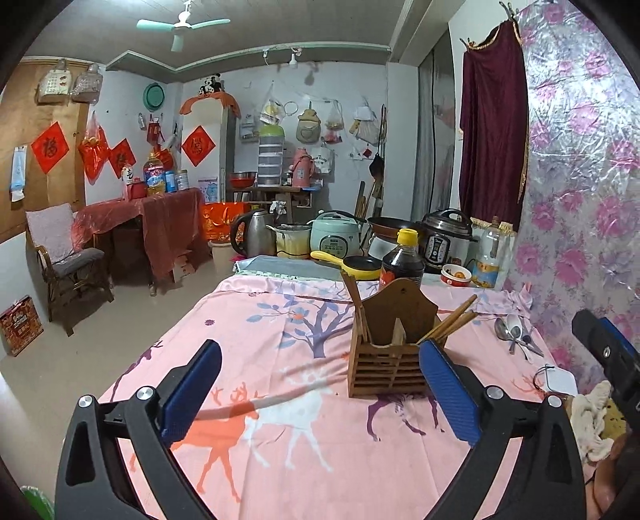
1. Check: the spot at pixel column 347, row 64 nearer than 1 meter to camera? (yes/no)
No
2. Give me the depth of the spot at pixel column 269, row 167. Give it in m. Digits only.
2.11
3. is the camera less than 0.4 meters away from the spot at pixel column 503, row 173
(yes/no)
No
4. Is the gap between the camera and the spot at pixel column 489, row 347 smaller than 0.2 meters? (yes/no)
No
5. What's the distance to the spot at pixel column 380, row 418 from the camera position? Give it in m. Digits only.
0.34
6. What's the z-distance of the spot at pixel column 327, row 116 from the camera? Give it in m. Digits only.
2.19
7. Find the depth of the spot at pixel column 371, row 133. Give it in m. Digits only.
2.20
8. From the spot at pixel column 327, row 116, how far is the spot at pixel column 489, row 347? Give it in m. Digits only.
2.51
